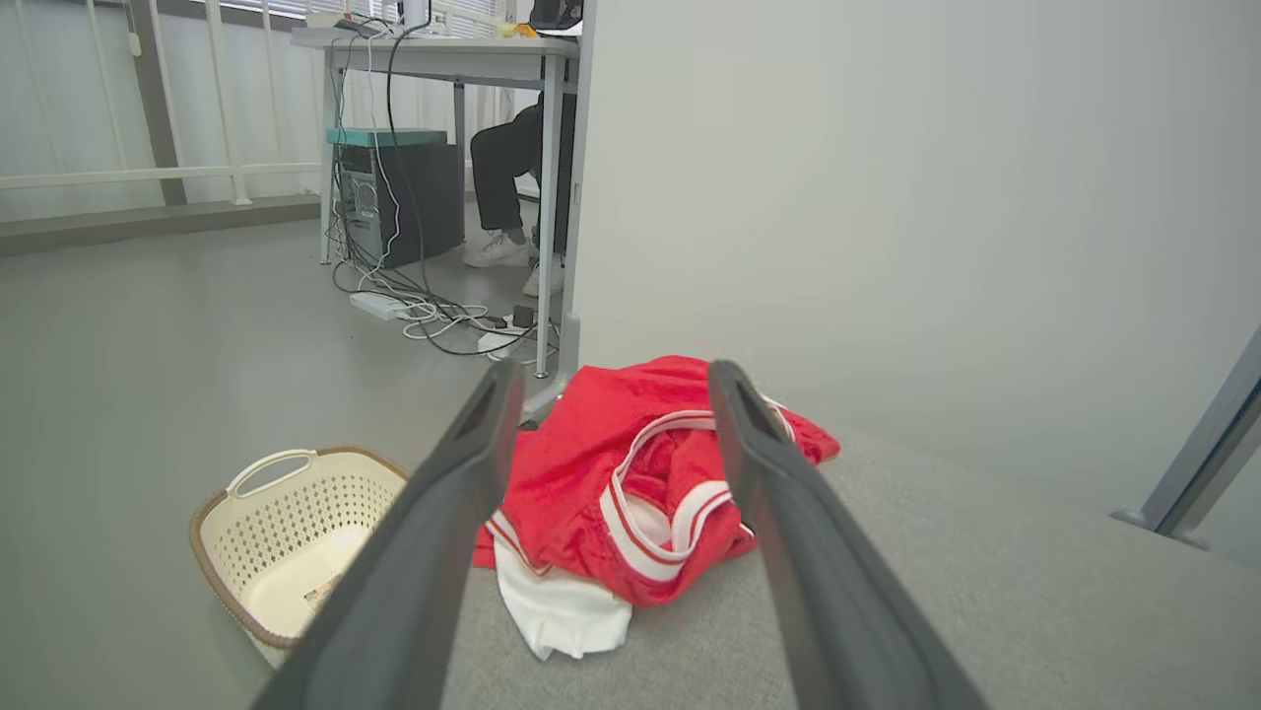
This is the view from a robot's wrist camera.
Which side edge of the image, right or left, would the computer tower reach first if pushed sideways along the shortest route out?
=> Left
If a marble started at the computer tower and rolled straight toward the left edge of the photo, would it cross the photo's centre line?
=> No
